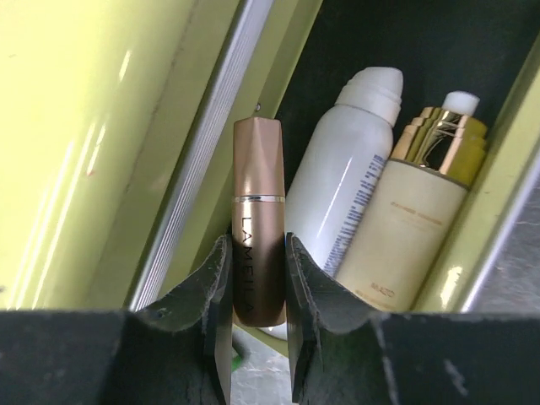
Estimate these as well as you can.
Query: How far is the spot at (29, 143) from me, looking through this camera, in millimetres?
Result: I'd estimate 100 millimetres.
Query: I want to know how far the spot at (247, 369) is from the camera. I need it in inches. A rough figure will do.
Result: I'd estimate 11 inches.
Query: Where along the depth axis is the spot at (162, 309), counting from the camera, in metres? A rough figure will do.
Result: 0.08 metres.
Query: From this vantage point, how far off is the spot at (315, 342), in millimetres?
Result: 73 millimetres from the camera.
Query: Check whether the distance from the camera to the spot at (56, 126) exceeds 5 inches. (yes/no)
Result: no
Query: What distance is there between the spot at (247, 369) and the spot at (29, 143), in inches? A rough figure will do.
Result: That's roughly 9 inches.
